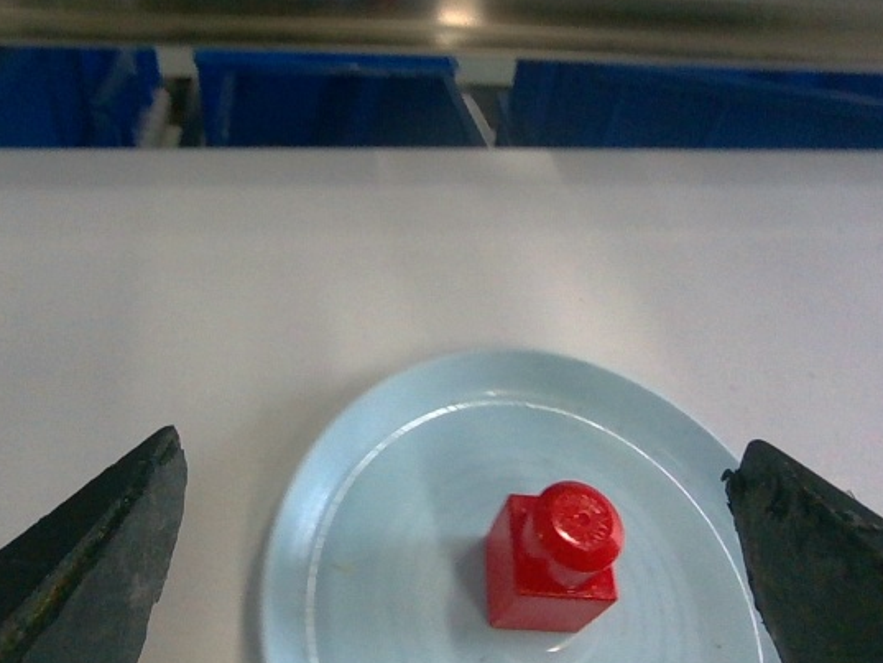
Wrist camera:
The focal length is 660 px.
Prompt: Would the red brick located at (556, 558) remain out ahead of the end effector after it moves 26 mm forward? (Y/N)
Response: Y

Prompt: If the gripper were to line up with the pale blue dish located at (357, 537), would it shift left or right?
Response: Going by the photo, left.

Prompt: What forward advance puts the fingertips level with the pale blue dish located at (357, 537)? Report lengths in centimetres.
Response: 8.1 cm forward.

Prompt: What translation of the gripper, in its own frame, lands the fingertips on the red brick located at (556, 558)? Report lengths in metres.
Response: The gripper should go 0.033 m right, 0.079 m down and 0.044 m forward.

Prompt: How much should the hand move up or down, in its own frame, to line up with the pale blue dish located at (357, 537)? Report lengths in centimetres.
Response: Go 11.5 cm down.

